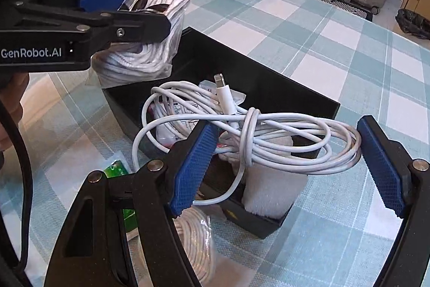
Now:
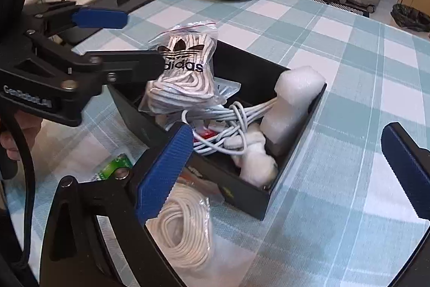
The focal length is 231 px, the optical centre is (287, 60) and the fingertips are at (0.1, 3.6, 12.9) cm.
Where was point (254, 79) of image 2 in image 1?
[258, 91]
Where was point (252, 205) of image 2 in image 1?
[255, 224]
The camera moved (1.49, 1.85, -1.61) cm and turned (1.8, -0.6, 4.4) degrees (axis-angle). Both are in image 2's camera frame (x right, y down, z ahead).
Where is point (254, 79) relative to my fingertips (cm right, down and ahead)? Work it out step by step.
In image 1: (258, 91)
Lens distortion: small
Without the rotation = (258, 91) rotated by (-1.8, 0.6, -4.4) degrees = (263, 100)
Shift in y = 100 − 79 = 21 px
Pixels from centre = 100 − 60 = 40 px
Depth = (focal length × move down − pixels from centre × move ahead) / shift = (231 × 1.85 − 40 × (-1.61)) / 21 = (427.35 − (-64.4)) / 21 = 491.75 / 21 = 23.4 cm
Right of the camera = (x − centre x) × depth / focal length = (254 − 287) × 23.4 / 231 = -3.3 cm
Down from the camera = (y − centre y) × depth / focal length = (79 − 60) × 23.4 / 231 = 1.9 cm
From the fingertips = (right, down, depth) − fingertips = (-3.3, 1.9, 23.4) − (0.1, 3.6, 12.9) = (-3.4, -1.7, 10.5) cm
Between the fingers? no
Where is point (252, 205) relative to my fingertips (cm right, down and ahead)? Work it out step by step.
In image 1: (255, 224)
Lens distortion: too large to triangulate
Depth ≈ 14.3 cm
Right of the camera ≈ -2.6 cm
Down from the camera ≈ 10.5 cm
From the fingertips = (right, down, depth) − fingertips = (-2.6, 10.5, 14.3) − (0.1, 3.6, 12.9) = (-2.7, 6.9, 1.4) cm
Between the fingers? no
